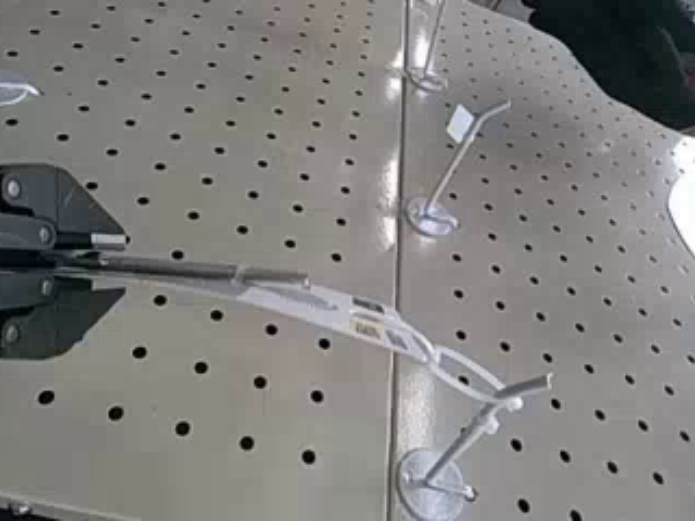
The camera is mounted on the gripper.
lens-to-pegboard at (226, 131) distance	12 inches.
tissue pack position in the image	Not visible.
distance camera to the spot at pixel (615, 463)	11 inches.
